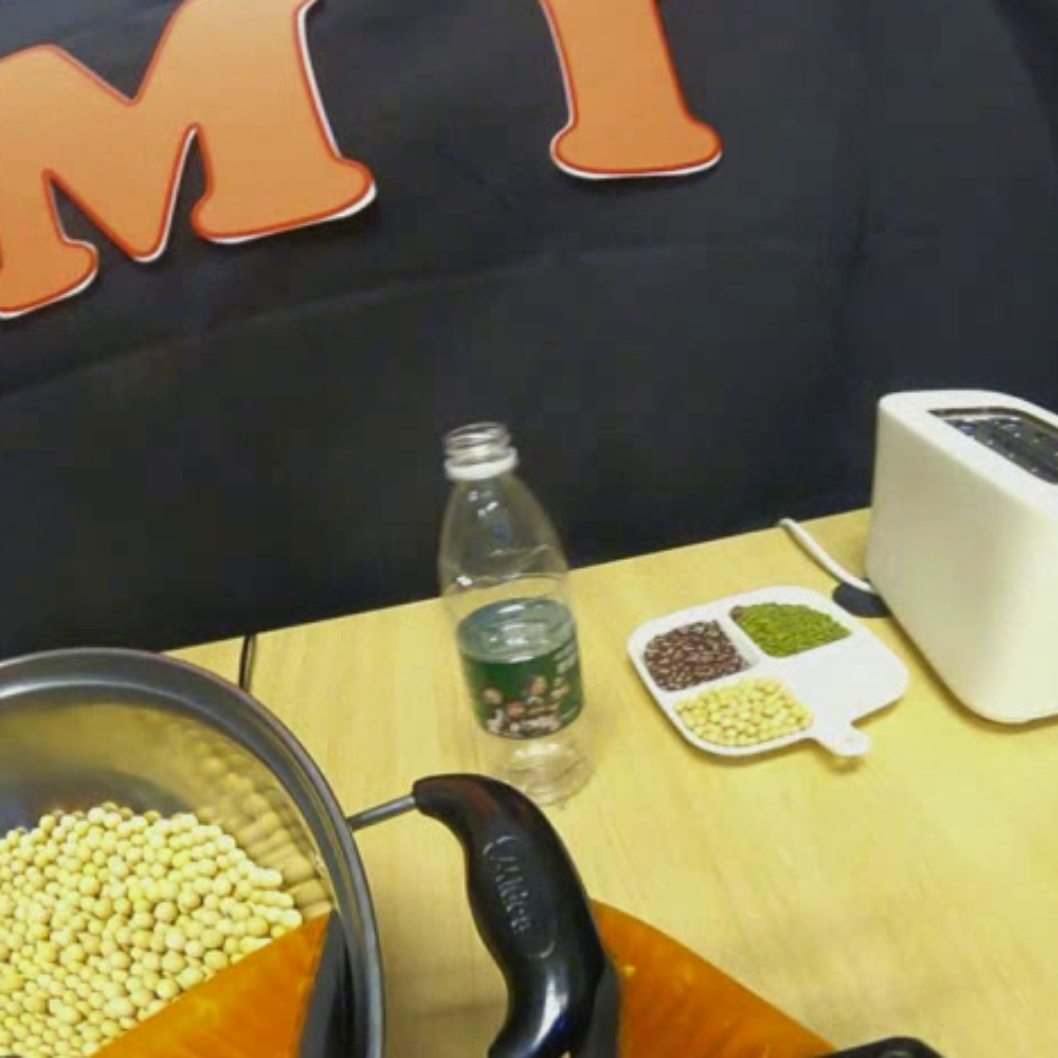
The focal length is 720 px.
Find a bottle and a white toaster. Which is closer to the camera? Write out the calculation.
Bottle: at (499, 560), depth: about 31.0 cm
White toaster: at (1023, 515), depth: about 26.2 cm
Compare the depths: 26.2 < 31.0
Answer: white toaster
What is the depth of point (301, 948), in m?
0.117
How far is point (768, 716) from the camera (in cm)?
36.8
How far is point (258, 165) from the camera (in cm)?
47.1
